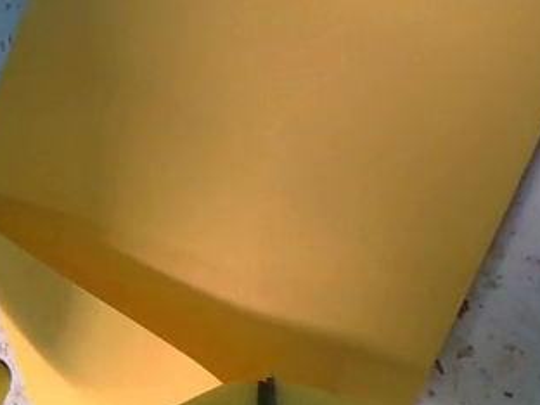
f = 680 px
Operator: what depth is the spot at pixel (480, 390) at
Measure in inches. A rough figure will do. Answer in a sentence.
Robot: It's 4 inches away.
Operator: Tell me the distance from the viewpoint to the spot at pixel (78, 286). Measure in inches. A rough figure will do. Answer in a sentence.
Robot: It's about 5 inches away.
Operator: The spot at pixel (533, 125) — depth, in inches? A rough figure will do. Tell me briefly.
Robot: Maybe 4 inches.
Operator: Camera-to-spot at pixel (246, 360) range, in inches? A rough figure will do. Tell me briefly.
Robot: About 5 inches.
